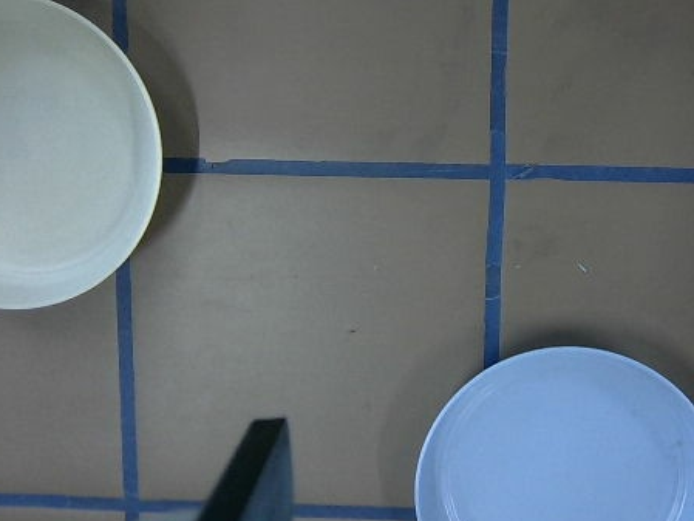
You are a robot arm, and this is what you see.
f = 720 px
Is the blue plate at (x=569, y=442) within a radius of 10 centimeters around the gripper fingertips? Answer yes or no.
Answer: No.
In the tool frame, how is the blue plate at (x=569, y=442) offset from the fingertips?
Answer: Right 6.7 centimeters, down 16.1 centimeters and forward 31.0 centimeters.
